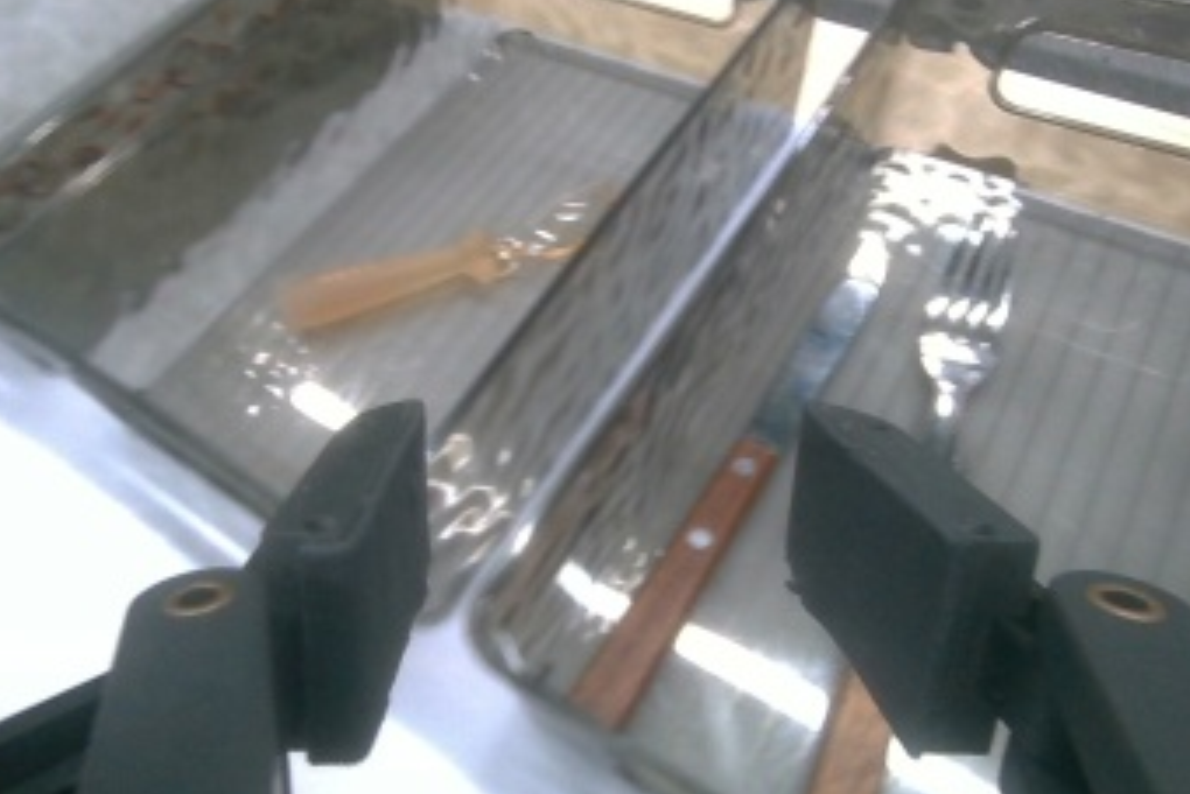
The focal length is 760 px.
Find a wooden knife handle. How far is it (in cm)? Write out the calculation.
Position in the image: (344, 292)
Endpoints: (281, 310), (494, 255)
Span in the image = √((494 − 281)² + (310 − 255)²) = 220 px
Physical span ≈ 8.2 cm
Distance = focal length × physical span ÷ span in the image = 760 × 8.2 ÷ 220 = 28.3 cm
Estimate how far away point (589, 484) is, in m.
0.17
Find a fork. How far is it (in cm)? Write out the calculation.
Position in the image: (967, 309)
Endpoints: (923, 329), (994, 346)
Span in the image = √((994 − 923)² + (346 − 329)²) = 73 px
Physical span ≈ 2.3 cm
Distance = focal length × physical span ÷ span in the image = 760 × 2.3 ÷ 73 = 23.9 cm
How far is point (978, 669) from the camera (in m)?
0.07
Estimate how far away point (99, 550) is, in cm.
25.2
